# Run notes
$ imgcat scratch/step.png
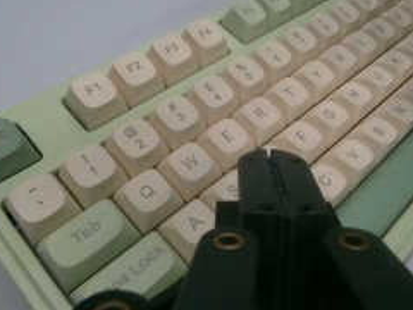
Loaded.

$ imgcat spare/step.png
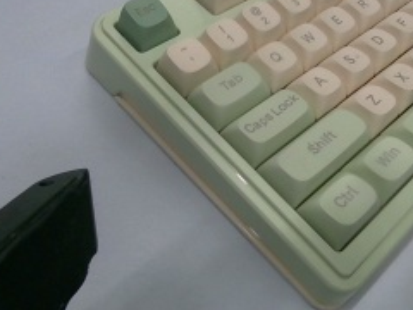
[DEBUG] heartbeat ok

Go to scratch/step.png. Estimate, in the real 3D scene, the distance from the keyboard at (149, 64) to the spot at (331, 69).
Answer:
8.4 cm or so.
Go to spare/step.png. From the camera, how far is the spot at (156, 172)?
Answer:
I'd say 15.1 cm.
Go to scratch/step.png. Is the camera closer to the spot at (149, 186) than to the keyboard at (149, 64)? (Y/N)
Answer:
Y
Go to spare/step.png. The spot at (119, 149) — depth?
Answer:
15.7 cm or so.
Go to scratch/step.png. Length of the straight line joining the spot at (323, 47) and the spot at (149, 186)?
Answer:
I get 11.4 cm.
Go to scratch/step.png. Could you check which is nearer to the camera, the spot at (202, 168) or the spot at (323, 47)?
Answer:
Should be the spot at (202, 168).
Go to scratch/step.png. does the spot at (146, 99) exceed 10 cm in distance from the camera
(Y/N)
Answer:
Y
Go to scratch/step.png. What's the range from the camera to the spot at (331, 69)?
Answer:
Close to 17.3 cm.
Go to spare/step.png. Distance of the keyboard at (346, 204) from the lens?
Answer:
It's 11.3 cm away.
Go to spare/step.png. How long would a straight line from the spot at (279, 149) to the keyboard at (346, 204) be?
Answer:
Somewhere around 2.9 cm.
